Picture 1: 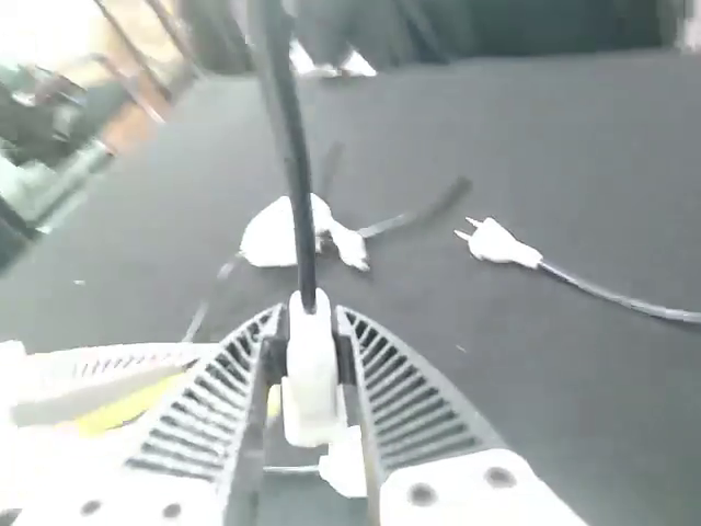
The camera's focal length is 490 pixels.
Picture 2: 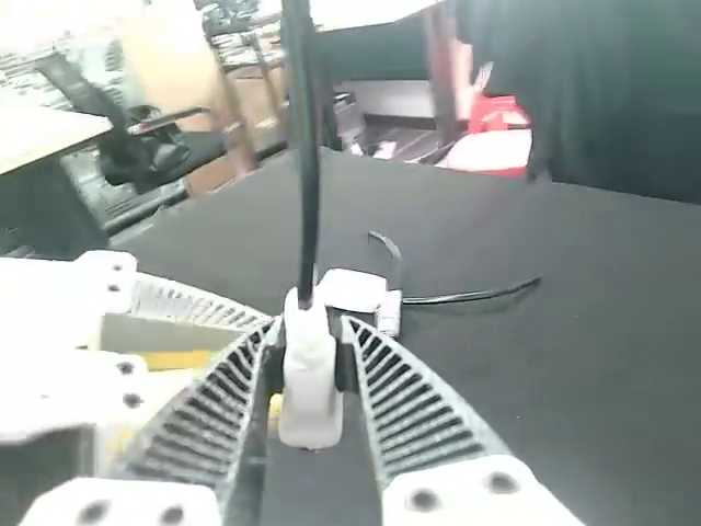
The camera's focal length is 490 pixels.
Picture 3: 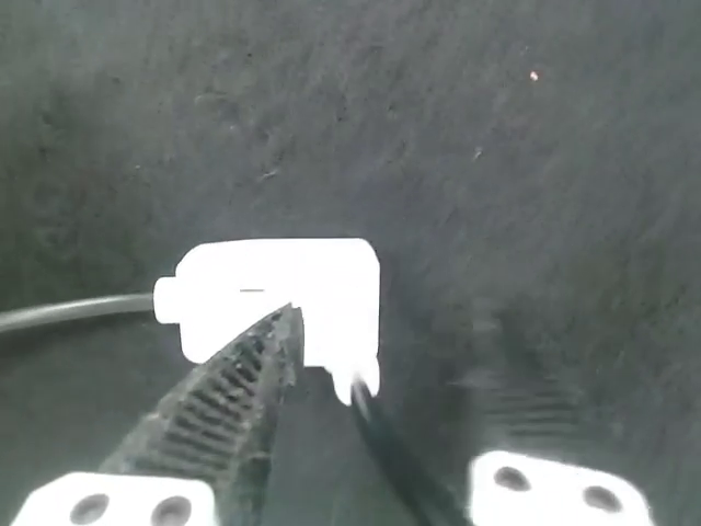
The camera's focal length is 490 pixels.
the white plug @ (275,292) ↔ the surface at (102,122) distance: 0.06 metres
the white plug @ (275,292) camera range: 0.13 metres
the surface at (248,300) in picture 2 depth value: 0.44 metres
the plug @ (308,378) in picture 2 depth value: 0.12 metres
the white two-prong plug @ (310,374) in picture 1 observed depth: 0.12 metres
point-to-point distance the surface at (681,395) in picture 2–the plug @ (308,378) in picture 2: 0.25 metres
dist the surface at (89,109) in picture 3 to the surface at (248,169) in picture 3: 0.04 metres
